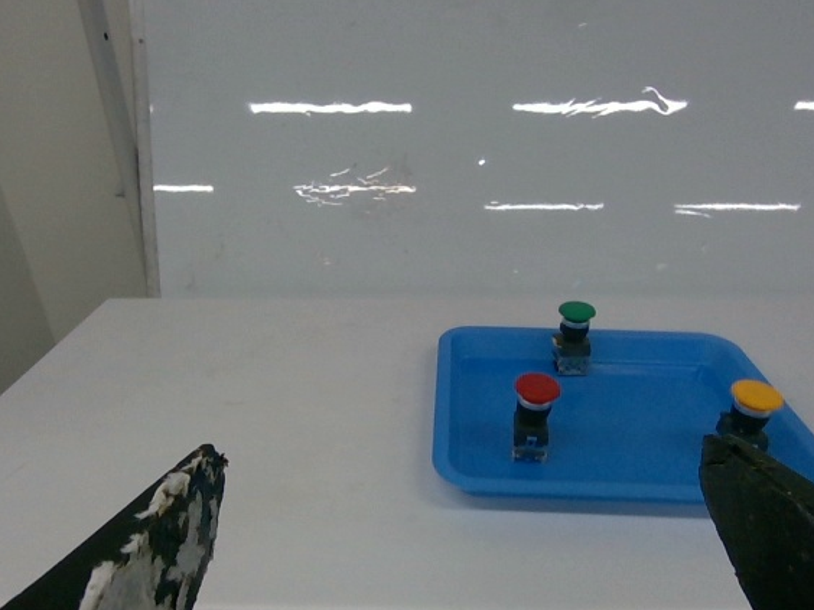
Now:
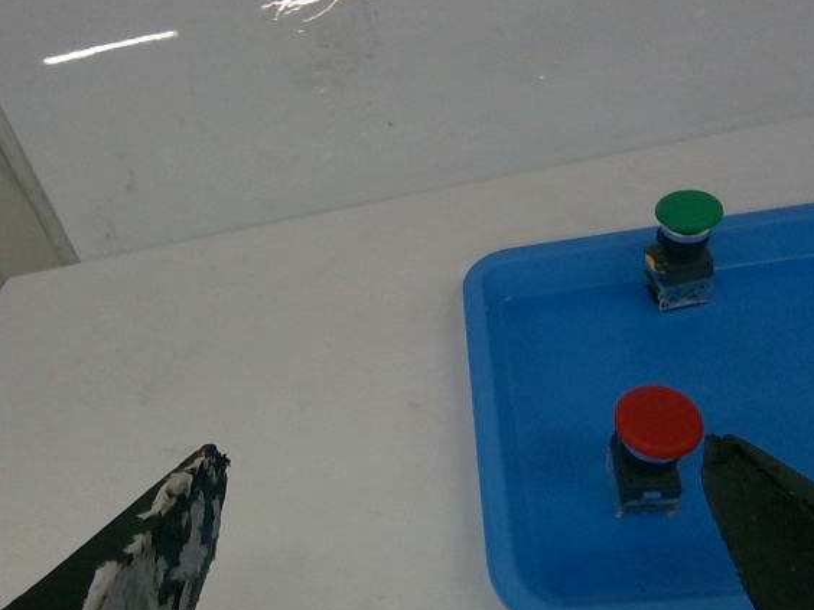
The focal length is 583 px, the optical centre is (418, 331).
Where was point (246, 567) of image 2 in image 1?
[274, 463]
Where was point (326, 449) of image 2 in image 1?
[335, 414]
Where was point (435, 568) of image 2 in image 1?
[397, 475]
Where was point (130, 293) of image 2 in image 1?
[202, 320]
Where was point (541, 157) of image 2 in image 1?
[501, 292]
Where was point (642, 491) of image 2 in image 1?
[526, 434]
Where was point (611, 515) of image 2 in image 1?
[508, 461]
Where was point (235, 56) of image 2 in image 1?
[317, 190]
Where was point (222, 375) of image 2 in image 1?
[267, 371]
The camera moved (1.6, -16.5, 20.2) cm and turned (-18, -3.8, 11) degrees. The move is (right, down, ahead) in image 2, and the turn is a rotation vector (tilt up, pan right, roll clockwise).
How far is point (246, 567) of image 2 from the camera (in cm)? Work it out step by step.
Same point in image 1: (274, 463)
Lens distortion: small
Corrected for the turn = (274, 463) rotated by (18, 3.8, -11) degrees = (327, 298)
Shift in y = 298 - 567 = -269 px
Pixels from centre = 298 - 331 = -33 px
Depth = (focal length * move down - pixels from centre * move ahead) / shift = (583 * (-16.5) - (-33) * 20.2) / (-269) = (-9619.5 - (-666.6)) / (-269) = -8952.9 / (-269) = 33.3 cm
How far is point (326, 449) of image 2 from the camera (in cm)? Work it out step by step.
Same point in image 1: (335, 414)
Lens distortion: small
Corrected for the turn = (335, 414) rotated by (18, 3.8, -11) degrees = (374, 241)
Shift in y = 241 - 449 = -208 px
Pixels from centre = 241 - 331 = -90 px
Depth = (focal length * move down - pixels from centre * move ahead) / shift = (583 * (-16.5) - (-90) * 20.2) / (-208) = (-9619.5 - (-1818)) / (-208) = -7801.5 / (-208) = 37.5 cm
